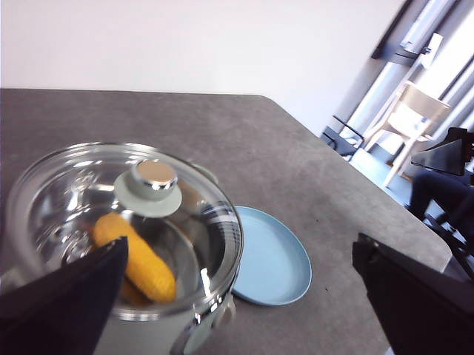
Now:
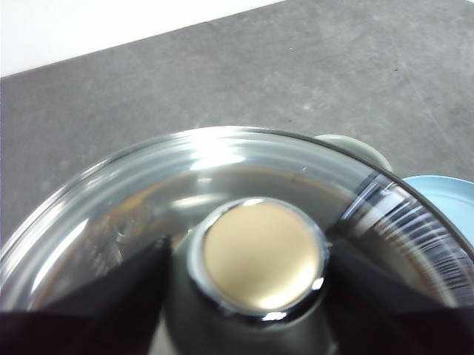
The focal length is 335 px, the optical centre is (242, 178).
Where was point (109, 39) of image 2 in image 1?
[56, 83]
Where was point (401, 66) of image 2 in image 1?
[252, 151]
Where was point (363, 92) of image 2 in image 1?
[226, 159]
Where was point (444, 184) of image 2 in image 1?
[256, 214]
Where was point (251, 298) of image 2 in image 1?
[149, 179]
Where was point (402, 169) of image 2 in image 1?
[237, 204]
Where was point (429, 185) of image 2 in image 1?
[248, 213]
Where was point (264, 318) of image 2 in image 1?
[152, 186]
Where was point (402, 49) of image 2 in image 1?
[255, 142]
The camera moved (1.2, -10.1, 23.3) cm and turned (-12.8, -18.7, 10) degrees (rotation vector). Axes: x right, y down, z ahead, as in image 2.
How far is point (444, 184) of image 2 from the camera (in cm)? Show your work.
Same point in image 1: (256, 214)
Lens distortion: small
Corrected for the turn = (256, 214) rotated by (12.8, 18.7, -10) degrees = (371, 125)
Disparity in x = 371 - 444 = -73 px
Pixels from centre = 371 - 242 = 129 px
Depth = (focal length * move right - pixels from centre * move ahead) / disparity = (335 * 1.2 - 129 * 23.3) / (-73) = (402 - 3005.7) / (-73) = -2603.7 / (-73) = 35.7 cm
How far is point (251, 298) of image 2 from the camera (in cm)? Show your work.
Same point in image 1: (149, 179)
Lens distortion: small
Corrected for the turn = (149, 179) rotated by (12.8, 18.7, -10) degrees = (255, 111)
Disparity in y = 111 - 298 = -187 px
Pixels from centre = 111 - 178 = -67 px
Depth = (focal length * move down - pixels from centre * move ahead) / disparity = (335 * (-10.1) - (-67) * 23.3) / (-187) = (-3383.5 - (-1561.1)) / (-187) = -1822.4 / (-187) = 9.7 cm
